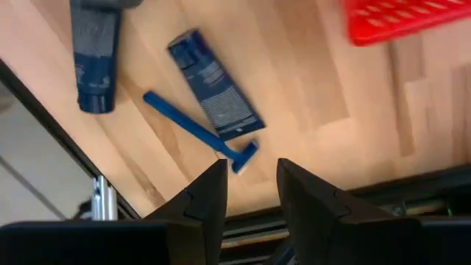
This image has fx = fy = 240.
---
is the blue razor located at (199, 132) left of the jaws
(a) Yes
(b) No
a
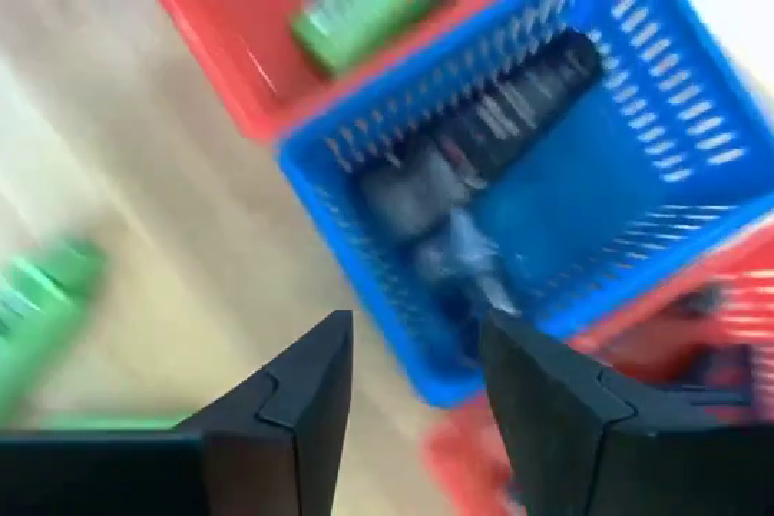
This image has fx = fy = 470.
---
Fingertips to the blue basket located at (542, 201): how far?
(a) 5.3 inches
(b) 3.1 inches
a
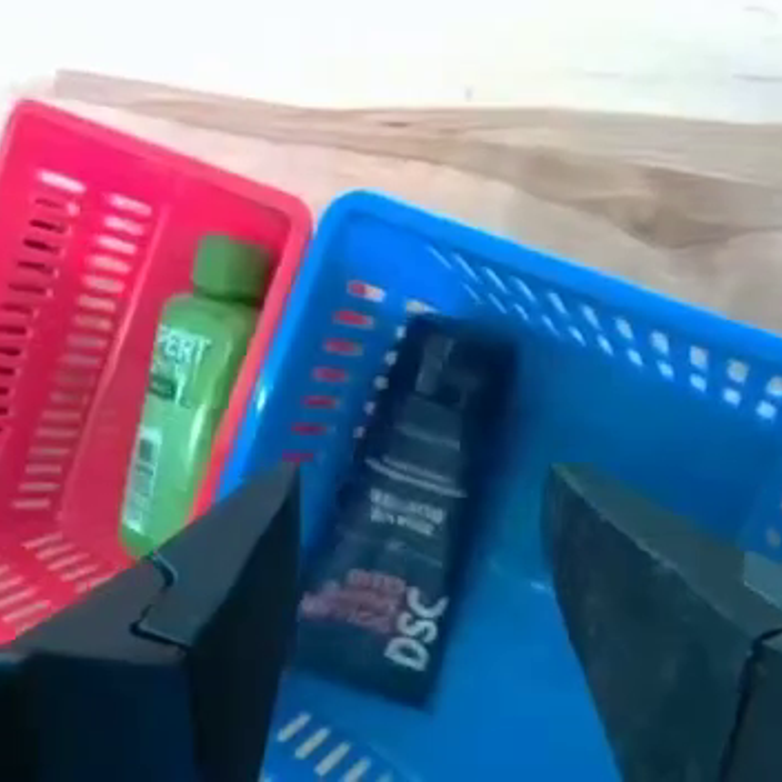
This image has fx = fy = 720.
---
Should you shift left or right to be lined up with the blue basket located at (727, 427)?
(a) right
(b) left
a
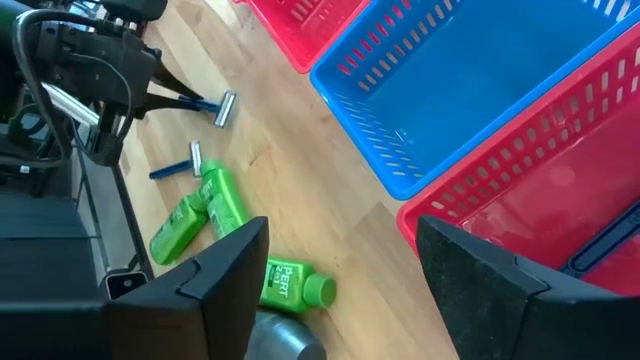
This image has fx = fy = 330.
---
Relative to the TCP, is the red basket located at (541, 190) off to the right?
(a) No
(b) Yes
b
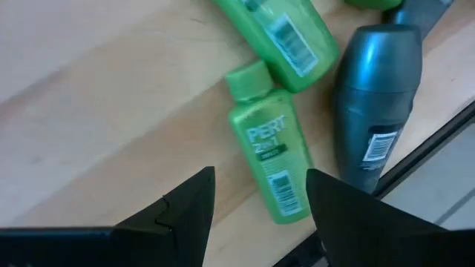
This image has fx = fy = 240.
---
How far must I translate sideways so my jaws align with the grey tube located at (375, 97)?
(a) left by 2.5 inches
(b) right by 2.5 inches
b
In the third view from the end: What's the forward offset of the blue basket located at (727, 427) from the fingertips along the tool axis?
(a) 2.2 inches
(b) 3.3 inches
a
